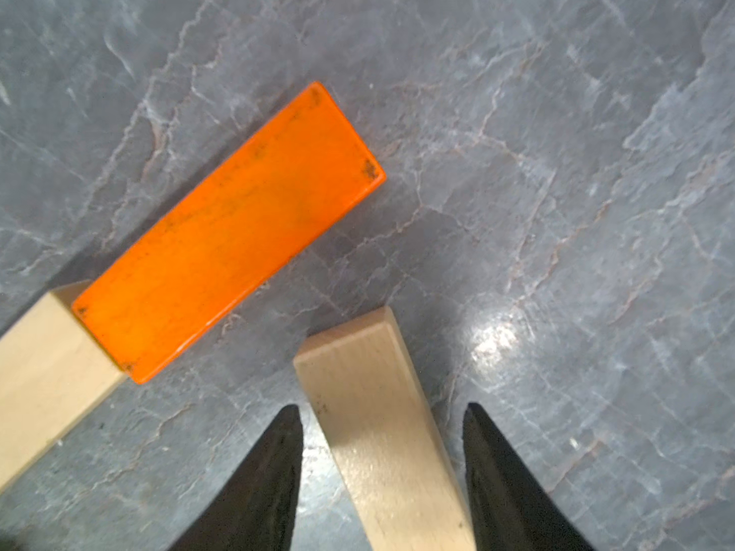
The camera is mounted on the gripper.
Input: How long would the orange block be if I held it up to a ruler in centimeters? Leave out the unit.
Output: 9.0
